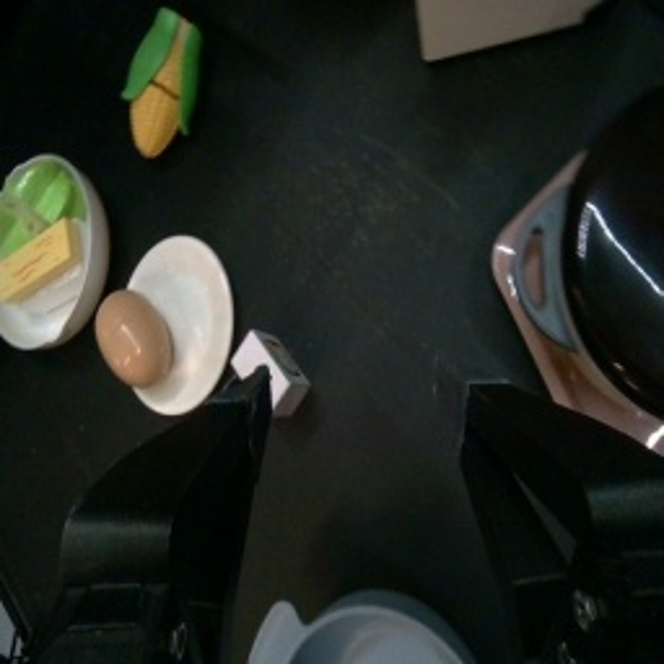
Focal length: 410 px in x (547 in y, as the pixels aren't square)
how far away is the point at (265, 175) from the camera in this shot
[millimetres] 299
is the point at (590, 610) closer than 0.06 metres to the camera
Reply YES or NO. NO.
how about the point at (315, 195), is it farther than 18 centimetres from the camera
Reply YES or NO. YES.
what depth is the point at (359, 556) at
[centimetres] 25.0
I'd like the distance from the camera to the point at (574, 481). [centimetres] 7.4
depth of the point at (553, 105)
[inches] 9.3
